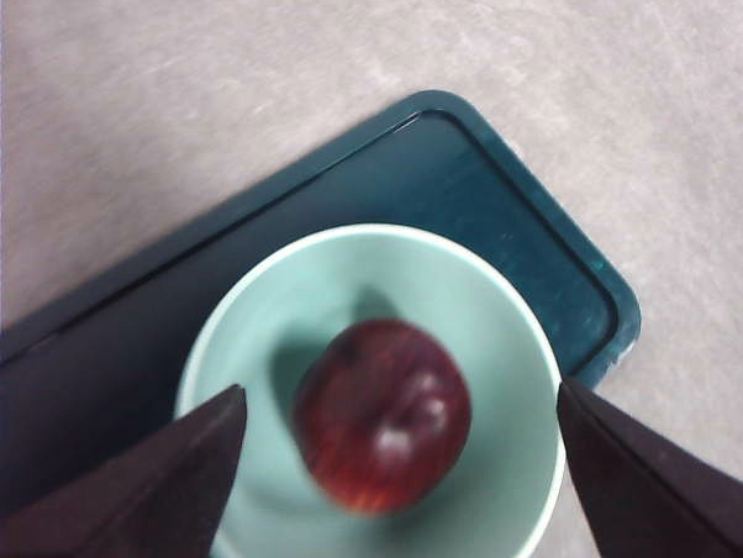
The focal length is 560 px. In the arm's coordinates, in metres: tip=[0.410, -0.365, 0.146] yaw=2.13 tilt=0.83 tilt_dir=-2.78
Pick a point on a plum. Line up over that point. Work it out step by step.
Plum: pixel (381, 415)
Spot straight below the gripper: (371, 436)
Gap right in the picture: about 0.002 m
Gap up in the picture: about 0.006 m
Picture right, in the arm's axes = (cos(yaw), sin(yaw)) = (cos(2.13), sin(2.13)) = (-0.531, 0.848)
Picture up, in the arm's axes = (-sin(yaw), cos(yaw)) = (-0.848, -0.531)
Move = gap right * picture right + gap up * picture up = 0.002 * (-0.531, 0.848) + 0.006 * (-0.848, -0.531) = (-0.006, -0.001) m
New position = tip + move = (0.410, -0.365) + (-0.006, -0.001) = (0.404, -0.366) m
Distance to move = sqrt((-0.006)^2 + (-0.001)^2) = 0.006 m
Lined up to begin with (within 0.02 m)? 0.006 < 0.02, so yes
